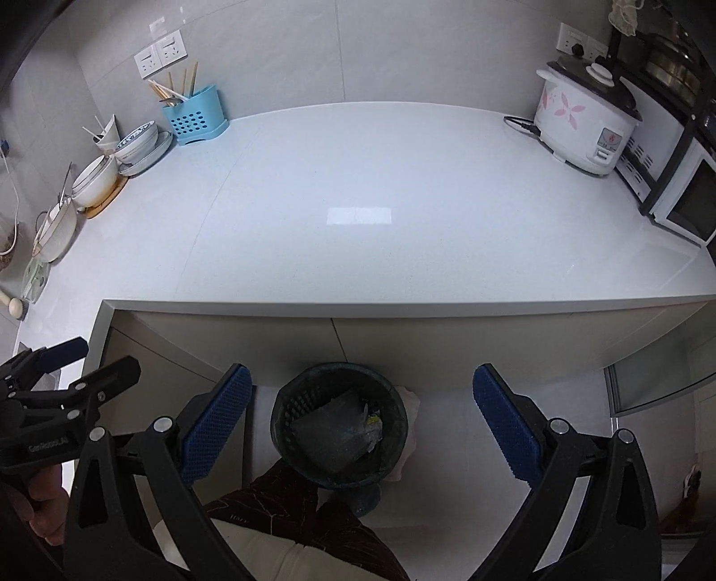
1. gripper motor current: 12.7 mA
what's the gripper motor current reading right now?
the gripper motor current is 12.7 mA.
2. How far is the blue utensil holder @ (195, 116) to the white counter @ (358, 201)?
Approx. 0.52 m.
3. Checking: how far is the white counter @ (358, 201) from my camera right now?
Approx. 0.38 m.
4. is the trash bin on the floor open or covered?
the bin is open at the top.
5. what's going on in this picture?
it's a kitchen seen from above, with a mostly clear counter holding dishes on one side and a rice cooker on the other, a bin on the floor, and black gripper jaws in the foreground.
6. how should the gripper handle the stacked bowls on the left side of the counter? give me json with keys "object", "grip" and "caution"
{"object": "stacked bowls", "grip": "take one bowl at a time from the top, holding it gently by the rim", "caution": "they look breakable, so move slowly and don't knock the ones beside them"}
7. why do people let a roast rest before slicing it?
resting helps the meat hold on to its juices when it's cut.
